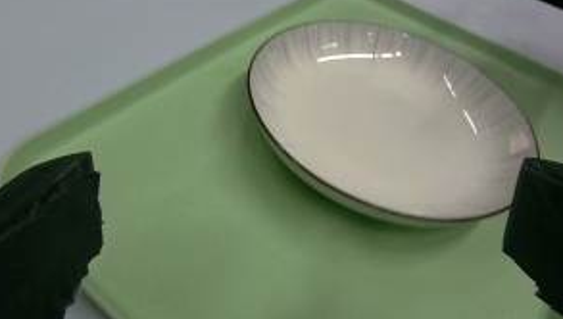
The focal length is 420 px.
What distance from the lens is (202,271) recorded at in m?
0.20

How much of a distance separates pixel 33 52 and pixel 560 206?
0.31m

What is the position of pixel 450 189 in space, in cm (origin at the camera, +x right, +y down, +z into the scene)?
(10.0, 1.8, 25.2)

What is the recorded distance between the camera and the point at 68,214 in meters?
0.07

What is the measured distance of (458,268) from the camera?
0.737ft

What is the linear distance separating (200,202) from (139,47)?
151mm

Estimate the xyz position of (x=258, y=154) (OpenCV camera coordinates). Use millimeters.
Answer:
(-14, -3, 252)

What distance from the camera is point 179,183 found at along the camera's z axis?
22.6cm

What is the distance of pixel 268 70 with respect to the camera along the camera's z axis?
27.6 centimetres

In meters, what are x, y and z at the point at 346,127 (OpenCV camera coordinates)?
(0.043, -0.021, 0.279)

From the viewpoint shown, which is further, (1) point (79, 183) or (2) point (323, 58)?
(2) point (323, 58)

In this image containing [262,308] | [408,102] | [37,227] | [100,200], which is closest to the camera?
[37,227]

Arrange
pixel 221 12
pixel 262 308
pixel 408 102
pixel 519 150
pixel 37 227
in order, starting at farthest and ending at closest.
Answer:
pixel 221 12, pixel 408 102, pixel 519 150, pixel 262 308, pixel 37 227

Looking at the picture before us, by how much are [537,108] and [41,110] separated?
367mm

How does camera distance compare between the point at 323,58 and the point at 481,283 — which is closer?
the point at 481,283

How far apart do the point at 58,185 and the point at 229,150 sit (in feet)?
0.59

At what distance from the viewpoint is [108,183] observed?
0.713 ft

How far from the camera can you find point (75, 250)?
0.08m

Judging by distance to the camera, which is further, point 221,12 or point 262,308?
point 221,12

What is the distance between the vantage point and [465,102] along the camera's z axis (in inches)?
11.93

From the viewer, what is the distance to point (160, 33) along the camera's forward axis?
32.3 cm

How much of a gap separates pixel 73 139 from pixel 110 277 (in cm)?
9.0

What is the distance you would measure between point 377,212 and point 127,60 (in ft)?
0.67
